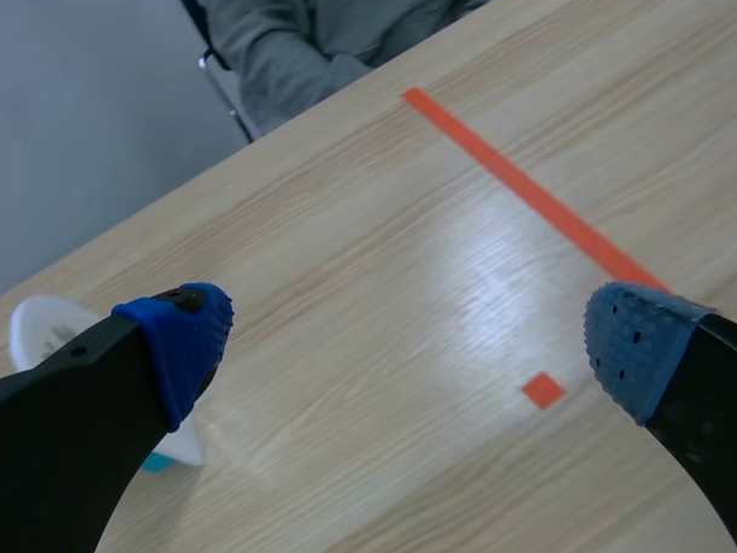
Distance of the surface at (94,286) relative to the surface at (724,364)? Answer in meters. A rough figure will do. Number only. 0.52
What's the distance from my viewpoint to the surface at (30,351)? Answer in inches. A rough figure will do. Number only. 9
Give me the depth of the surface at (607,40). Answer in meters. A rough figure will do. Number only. 0.46
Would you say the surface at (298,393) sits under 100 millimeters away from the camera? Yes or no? no
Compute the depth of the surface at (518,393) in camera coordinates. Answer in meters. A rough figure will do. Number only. 0.30
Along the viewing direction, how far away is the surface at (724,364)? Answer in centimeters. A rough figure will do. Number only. 8
